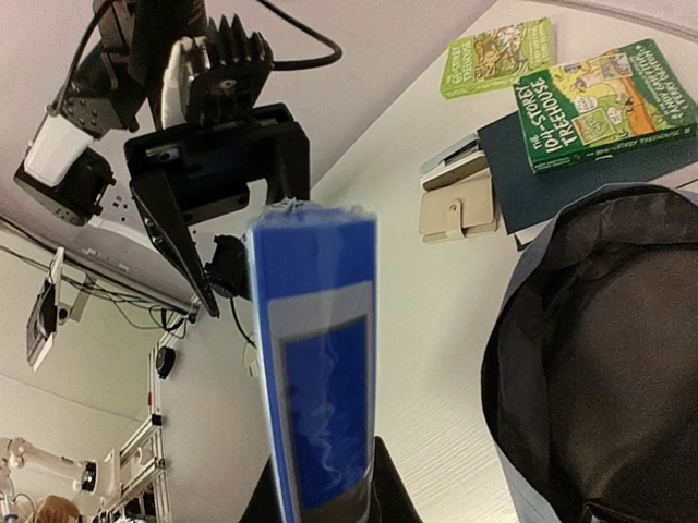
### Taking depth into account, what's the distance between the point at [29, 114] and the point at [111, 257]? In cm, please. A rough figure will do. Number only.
35

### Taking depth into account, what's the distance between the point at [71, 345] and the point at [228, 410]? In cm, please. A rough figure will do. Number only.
98

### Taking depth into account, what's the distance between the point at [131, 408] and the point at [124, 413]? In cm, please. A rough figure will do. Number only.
6

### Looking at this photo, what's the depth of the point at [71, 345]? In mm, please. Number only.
1157

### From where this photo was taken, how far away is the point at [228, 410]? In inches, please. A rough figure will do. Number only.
25

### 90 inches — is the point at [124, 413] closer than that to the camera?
yes

